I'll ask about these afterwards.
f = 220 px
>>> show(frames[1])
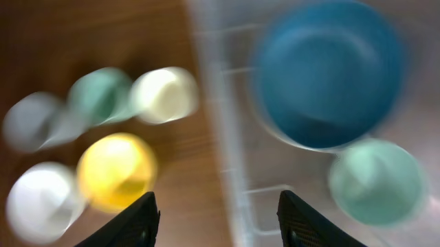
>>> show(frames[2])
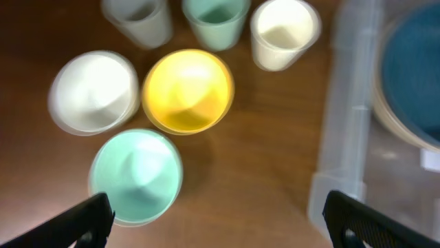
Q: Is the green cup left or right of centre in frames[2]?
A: left
